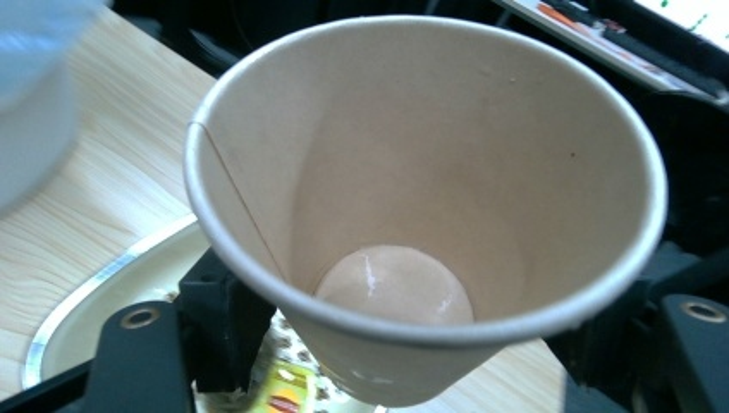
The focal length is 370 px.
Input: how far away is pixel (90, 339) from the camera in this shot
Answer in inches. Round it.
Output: 10 in
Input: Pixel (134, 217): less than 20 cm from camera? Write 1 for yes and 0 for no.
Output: 0
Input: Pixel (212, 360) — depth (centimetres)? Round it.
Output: 7 cm
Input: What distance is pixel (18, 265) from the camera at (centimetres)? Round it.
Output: 28 cm
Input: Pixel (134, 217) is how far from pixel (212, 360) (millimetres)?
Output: 317 mm
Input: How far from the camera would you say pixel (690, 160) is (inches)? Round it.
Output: 51 in
